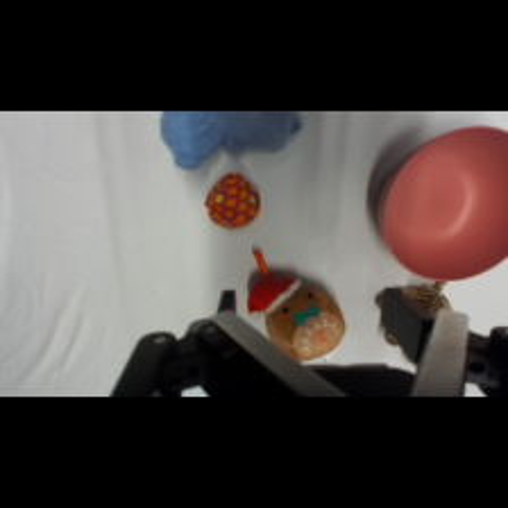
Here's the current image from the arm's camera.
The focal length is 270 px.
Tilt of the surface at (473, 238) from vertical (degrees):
38
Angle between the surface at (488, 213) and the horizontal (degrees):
53
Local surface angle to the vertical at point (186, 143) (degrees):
80
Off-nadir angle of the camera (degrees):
16
